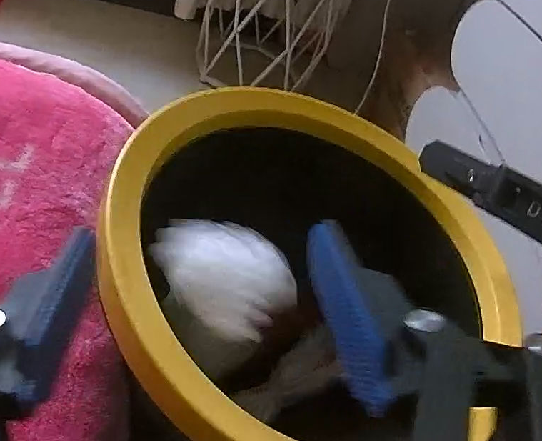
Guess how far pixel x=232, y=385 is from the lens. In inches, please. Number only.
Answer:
14.6
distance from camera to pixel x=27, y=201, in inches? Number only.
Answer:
8.6
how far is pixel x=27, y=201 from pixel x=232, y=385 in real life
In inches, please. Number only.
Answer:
9.5
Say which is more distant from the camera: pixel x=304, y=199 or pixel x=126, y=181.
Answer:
pixel x=304, y=199
